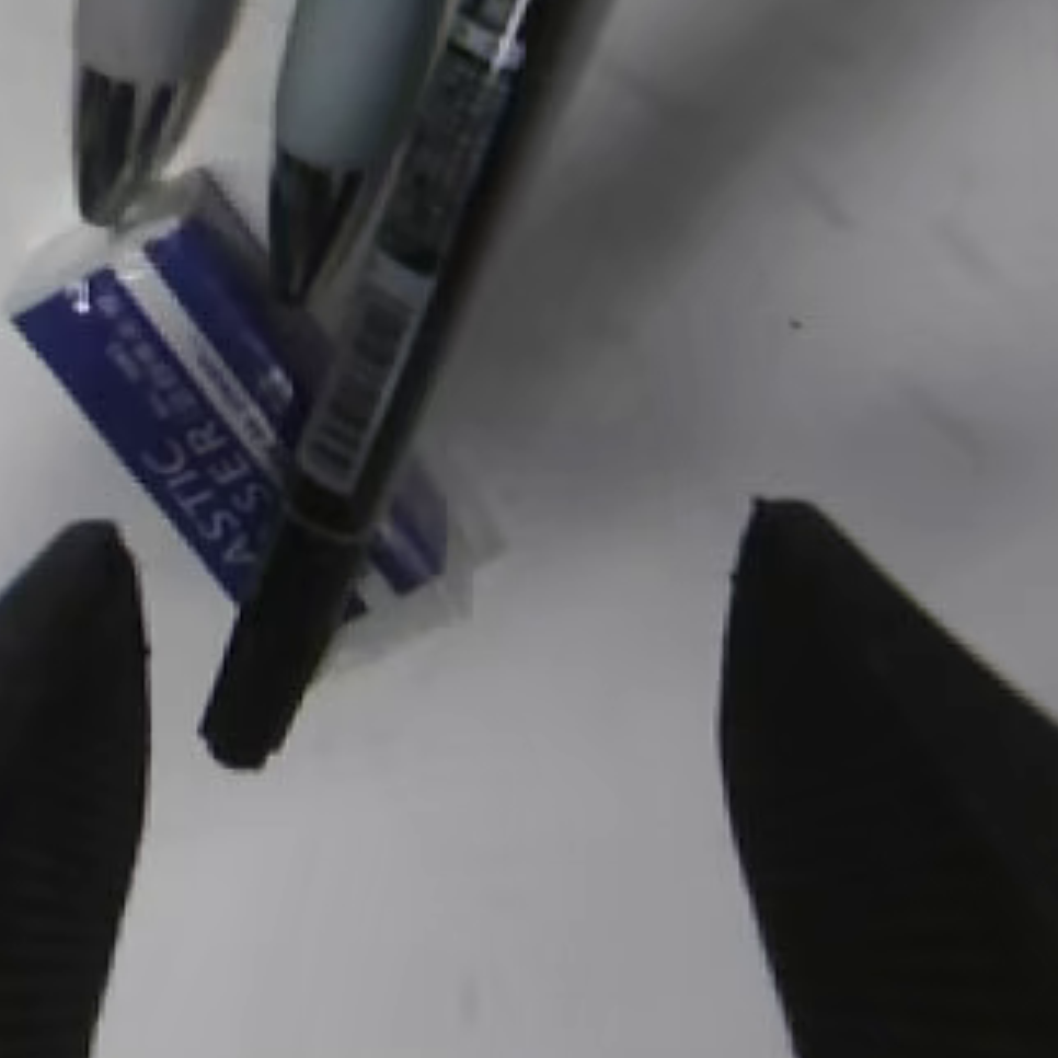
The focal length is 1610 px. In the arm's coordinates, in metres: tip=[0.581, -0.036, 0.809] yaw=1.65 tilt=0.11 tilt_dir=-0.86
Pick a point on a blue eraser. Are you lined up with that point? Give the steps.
Blue eraser: pixel (238, 418)
Spot straight below the gripper: (464, 378)
Offset right in the picture ≈ -0.020 m
Offset up in the picture ≈ 0.002 m
Picture right, in the arm's axes = (cos(yaw), sin(yaw)) = (cos(1.65), sin(1.65)) = (-0.079, 0.997)
Picture up, in the arm's axes = (-sin(yaw), cos(yaw)) = (-0.997, -0.079)
Move = offset right * picture right + offset up * picture up = -0.020 * (-0.079, 0.997) + 0.002 * (-0.997, -0.079) = (0.000, -0.020) m
Target = tip + move = (0.581, -0.036) + (0.000, -0.020) = (0.581, -0.056) m
Length of the move = sqrt(0.000^2 + (-0.020)^2) = 0.02000 m
Lined up (within 0.02 m)? 0.02000 >= 0.02, so no
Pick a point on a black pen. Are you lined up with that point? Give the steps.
Black pen: pixel (448, 202)
Spot straight below the gripper: (464, 378)
Offset right in the picture ≈ -0.001 m
Offset up in the picture ≈ 0.024 m
Picture right, in the arm's axes = (cos(yaw), sin(yaw)) = (cos(1.65), sin(1.65)) = (-0.079, 0.997)
Picture up, in the arm's axes = (-sin(yaw), cos(yaw)) = (-0.997, -0.079)
Move = offset right * picture right + offset up * picture up = -0.001 * (-0.079, 0.997) + 0.024 * (-0.997, -0.079) = (-0.024, -0.003) m
Target = tip + move = (0.581, -0.036) + (-0.024, -0.003) = (0.557, -0.039) m
Length of the move = sqrt((-0.024)^2 + (-0.003)^2) = 0.024 m
Lined up (within 0.02 m)? 0.024 >= 0.02, so no
